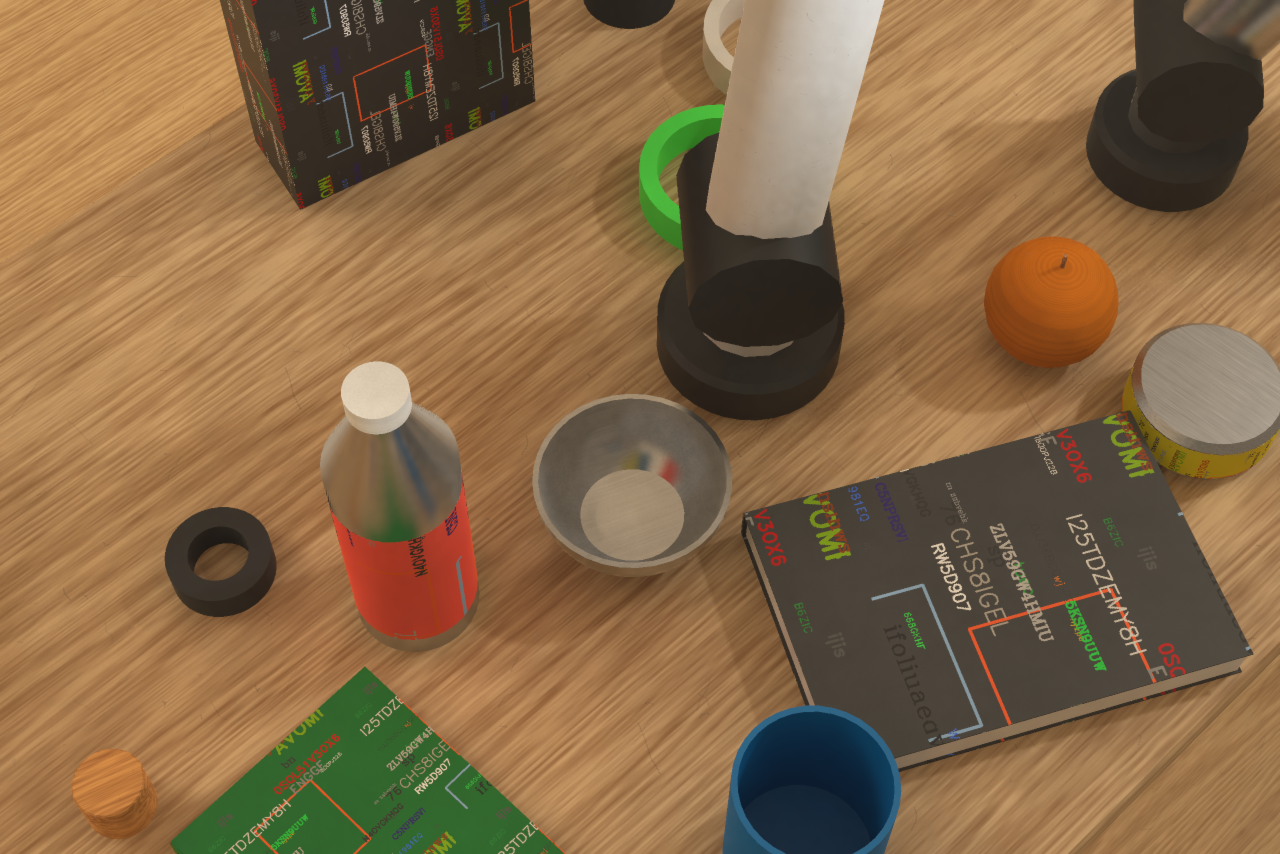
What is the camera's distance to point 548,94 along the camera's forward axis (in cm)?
122.2

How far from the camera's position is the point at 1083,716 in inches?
39.71

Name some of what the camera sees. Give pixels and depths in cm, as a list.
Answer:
- can (1205, 400): 106.7 cm
- bowl (632, 484): 107.5 cm

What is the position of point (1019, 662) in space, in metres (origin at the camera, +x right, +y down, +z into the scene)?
(0.192, 0.119, 1.000)

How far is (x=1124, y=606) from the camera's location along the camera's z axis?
1.017 metres

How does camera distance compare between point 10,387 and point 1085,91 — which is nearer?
point 10,387

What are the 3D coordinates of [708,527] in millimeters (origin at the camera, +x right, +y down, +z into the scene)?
(36, 53, 1039)

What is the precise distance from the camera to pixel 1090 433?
1.070 m

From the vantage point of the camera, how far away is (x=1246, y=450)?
1056mm

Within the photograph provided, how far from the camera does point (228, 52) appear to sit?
208.6 cm

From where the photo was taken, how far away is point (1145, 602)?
1.018m

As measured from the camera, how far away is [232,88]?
6.759ft

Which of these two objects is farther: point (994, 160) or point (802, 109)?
point (994, 160)

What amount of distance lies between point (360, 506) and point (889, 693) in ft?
0.936

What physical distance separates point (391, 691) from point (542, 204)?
327mm

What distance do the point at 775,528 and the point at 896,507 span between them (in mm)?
66

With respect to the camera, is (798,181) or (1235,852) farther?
(1235,852)

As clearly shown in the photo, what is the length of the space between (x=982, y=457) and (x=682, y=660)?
0.645 ft
